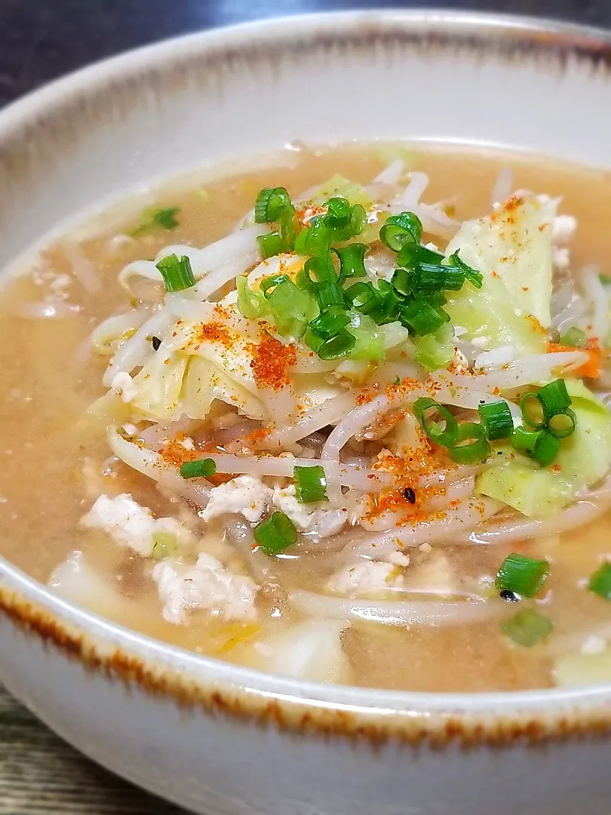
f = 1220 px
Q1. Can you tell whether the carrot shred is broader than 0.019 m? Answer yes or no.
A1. no

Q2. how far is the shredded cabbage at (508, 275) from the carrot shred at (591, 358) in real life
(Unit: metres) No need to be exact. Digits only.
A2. 0.03

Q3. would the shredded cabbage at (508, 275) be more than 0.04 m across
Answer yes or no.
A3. no

